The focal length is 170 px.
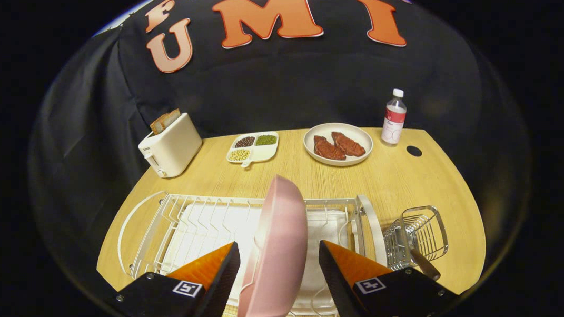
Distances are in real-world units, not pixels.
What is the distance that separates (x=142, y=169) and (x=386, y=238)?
1.037 meters

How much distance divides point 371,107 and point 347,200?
0.467 metres

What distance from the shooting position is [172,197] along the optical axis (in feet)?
0.984

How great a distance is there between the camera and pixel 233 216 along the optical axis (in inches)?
12.32

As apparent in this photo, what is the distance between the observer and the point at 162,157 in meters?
0.403

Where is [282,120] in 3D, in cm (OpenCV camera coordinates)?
(0.1, -16.5, 64.3)

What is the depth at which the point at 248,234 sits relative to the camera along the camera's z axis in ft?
0.914

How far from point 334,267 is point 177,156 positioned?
0.508 m

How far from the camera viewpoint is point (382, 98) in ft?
1.647

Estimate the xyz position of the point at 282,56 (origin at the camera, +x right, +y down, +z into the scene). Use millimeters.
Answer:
(3, -384, 470)

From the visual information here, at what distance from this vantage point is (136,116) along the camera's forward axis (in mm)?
623

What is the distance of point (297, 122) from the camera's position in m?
0.635

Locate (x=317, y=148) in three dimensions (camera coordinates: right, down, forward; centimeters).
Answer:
(9.4, -3.0, 44.8)

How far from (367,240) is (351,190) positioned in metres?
0.126

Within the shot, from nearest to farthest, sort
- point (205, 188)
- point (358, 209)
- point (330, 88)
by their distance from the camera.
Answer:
point (358, 209) < point (205, 188) < point (330, 88)

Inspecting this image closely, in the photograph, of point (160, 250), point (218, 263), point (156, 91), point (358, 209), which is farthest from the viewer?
point (156, 91)

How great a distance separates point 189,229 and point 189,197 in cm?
8.7

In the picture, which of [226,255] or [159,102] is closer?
[226,255]

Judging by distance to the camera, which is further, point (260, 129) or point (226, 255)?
point (260, 129)

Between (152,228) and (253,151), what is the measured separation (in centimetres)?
34.6

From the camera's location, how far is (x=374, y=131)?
510 mm

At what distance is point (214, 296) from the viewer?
5.7cm

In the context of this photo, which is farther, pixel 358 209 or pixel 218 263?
pixel 358 209
